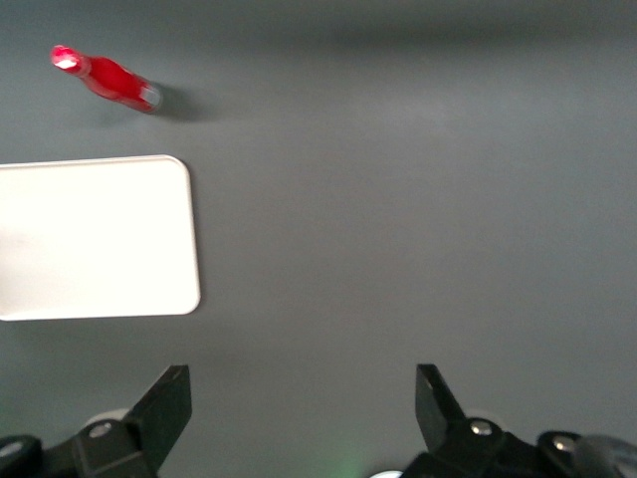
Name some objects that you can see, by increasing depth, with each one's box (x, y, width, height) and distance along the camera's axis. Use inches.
red bottle: [51, 46, 110, 67]; 19.1 in
white rectangular tray: [0, 155, 200, 166]; 25.1 in

